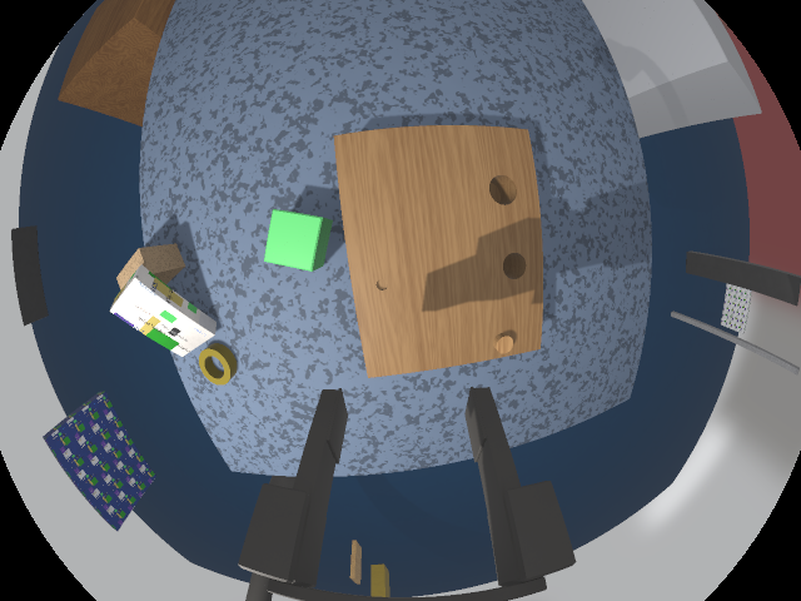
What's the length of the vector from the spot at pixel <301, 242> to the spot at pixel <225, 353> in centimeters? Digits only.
18.3

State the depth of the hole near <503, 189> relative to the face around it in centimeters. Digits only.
3.5

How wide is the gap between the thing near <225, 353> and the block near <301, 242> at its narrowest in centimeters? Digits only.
14.2

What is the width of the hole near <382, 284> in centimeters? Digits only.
1.0

